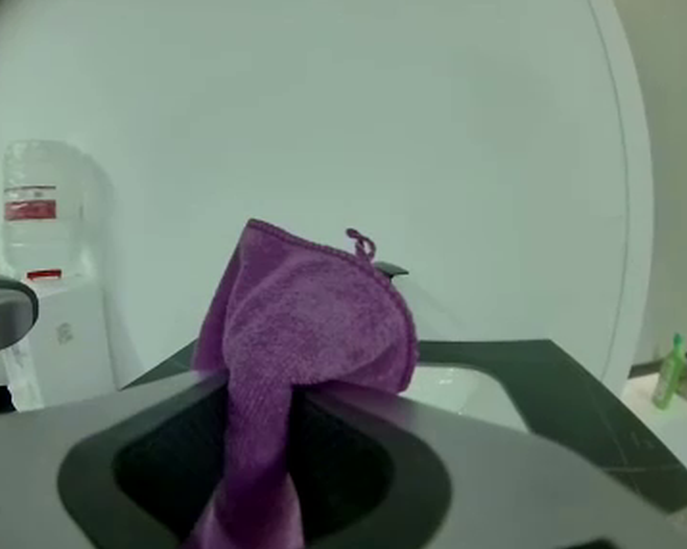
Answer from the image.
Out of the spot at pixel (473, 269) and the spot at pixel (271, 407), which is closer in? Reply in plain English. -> The spot at pixel (271, 407) is in front.
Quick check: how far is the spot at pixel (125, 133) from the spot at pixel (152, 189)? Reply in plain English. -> Just about 22.8 centimeters.
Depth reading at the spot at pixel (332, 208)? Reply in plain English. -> Close to 66.5 centimeters.
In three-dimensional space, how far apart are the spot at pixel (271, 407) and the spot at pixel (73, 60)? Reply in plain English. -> 141.3 centimeters or so.
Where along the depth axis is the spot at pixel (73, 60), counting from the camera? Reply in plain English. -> Looks like 60.9 centimeters.
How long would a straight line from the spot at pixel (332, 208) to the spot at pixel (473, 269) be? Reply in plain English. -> About 34.5 centimeters, straight-line.
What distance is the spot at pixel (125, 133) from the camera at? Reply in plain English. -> Somewhere near 66.3 centimeters.
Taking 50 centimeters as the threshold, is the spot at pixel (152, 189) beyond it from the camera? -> Yes
